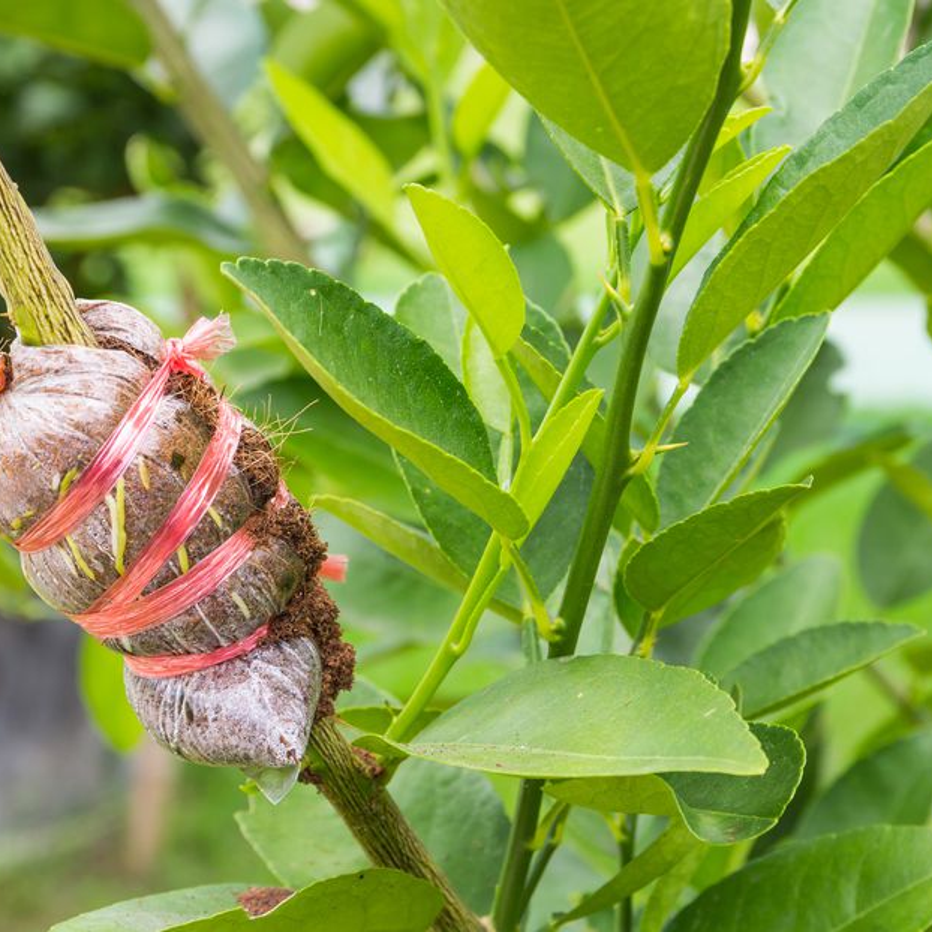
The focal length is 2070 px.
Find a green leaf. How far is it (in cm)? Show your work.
Pixel: (592, 724)
Opposite edges: (361, 739), (742, 721)
Size in pixels = sqrt((742 - 361)^2 + (739 - 721)^2) = 381 px
Actual size: about 7.6 cm
Distance = focal length * actual size / size in pixels = 2070 * 7.6 / 381 = 41.3 cm
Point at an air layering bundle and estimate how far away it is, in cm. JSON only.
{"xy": [159, 531], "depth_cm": 42.3}
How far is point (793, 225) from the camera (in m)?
0.425
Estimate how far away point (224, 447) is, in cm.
43.1
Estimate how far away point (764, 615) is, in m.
0.607
